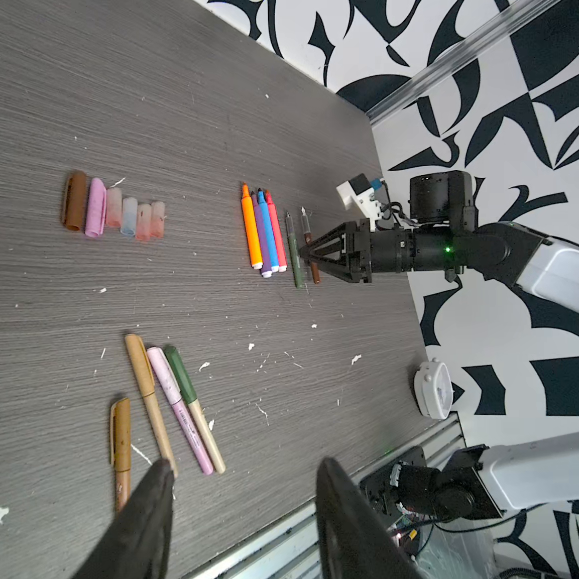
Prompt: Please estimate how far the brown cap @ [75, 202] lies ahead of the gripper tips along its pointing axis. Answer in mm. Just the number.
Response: 270

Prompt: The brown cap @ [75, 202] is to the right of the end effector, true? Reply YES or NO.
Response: NO

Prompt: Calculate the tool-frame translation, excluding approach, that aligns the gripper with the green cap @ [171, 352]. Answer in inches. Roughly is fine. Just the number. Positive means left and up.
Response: [3, -5]

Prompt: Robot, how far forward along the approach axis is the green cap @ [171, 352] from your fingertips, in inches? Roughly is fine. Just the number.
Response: 9

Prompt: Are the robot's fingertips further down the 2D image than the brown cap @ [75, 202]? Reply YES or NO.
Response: YES

